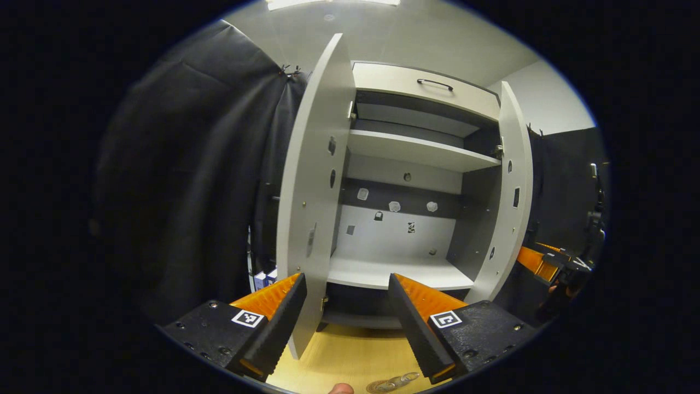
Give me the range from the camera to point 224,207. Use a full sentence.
The camera is separated from point 224,207 by 51.4 cm.
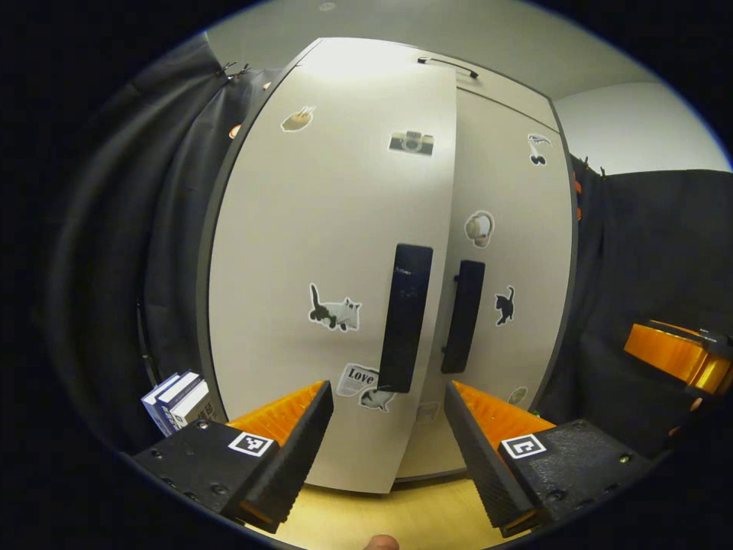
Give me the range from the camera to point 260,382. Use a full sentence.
The camera is separated from point 260,382 by 19.9 cm.
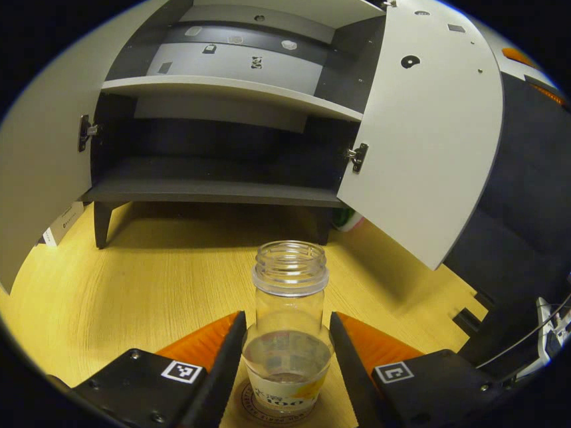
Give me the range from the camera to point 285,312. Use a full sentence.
The camera is separated from point 285,312 by 9.9 cm.
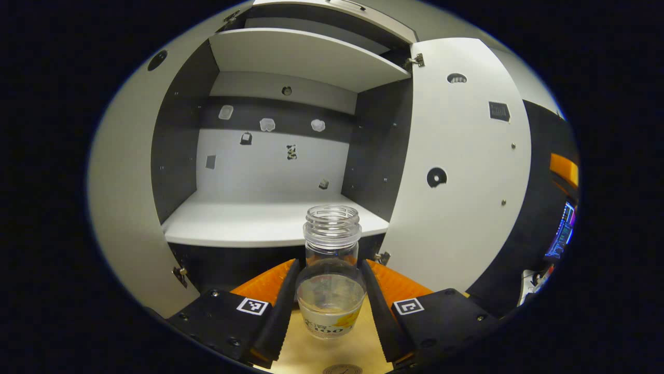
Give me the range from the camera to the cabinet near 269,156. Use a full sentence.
The camera is separated from the cabinet near 269,156 by 43.4 cm.
